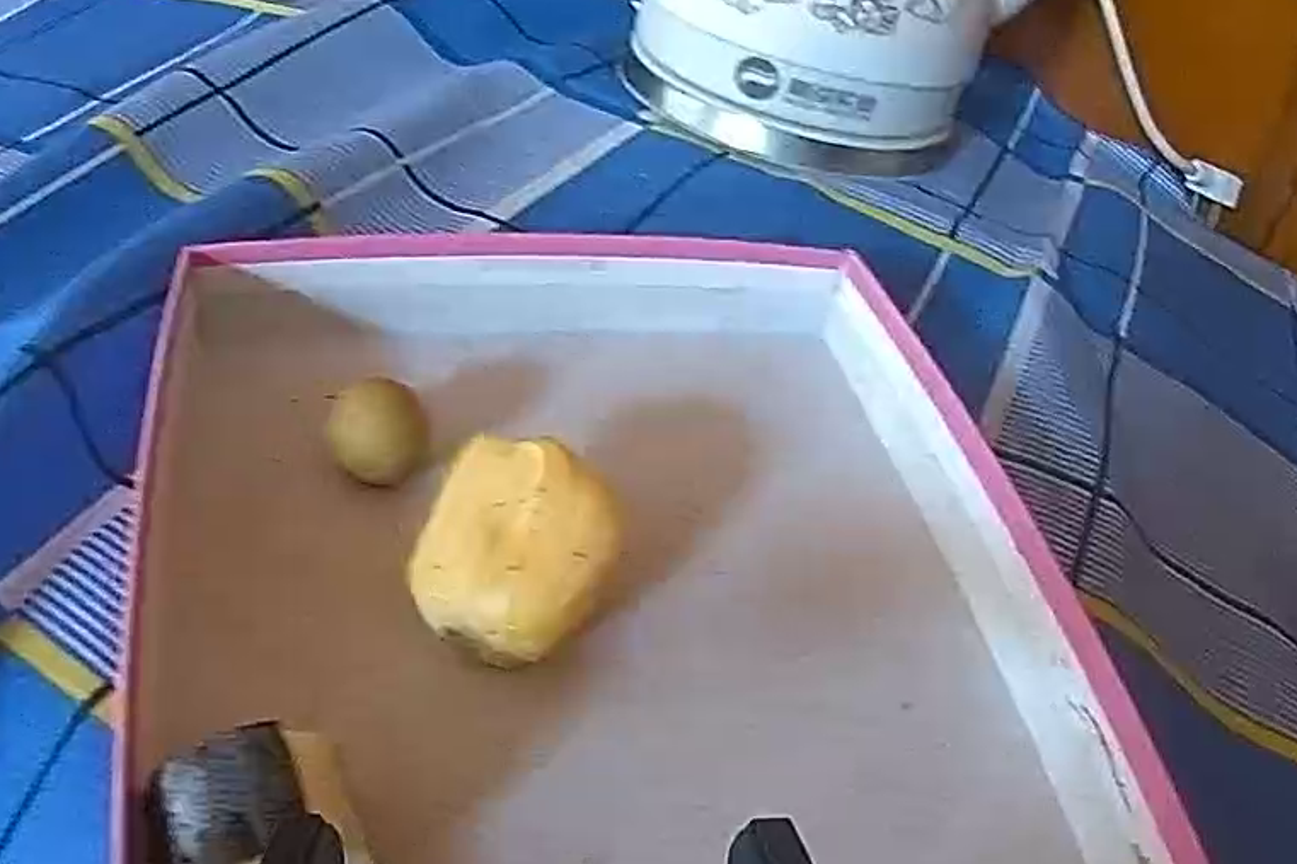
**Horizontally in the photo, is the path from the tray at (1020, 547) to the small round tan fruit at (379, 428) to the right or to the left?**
Left

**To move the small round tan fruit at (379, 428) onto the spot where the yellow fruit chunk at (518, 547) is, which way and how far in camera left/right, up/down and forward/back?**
0.031 metres to the right / 0.027 metres down / 0.029 metres back

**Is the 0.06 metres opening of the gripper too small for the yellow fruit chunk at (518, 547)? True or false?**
False

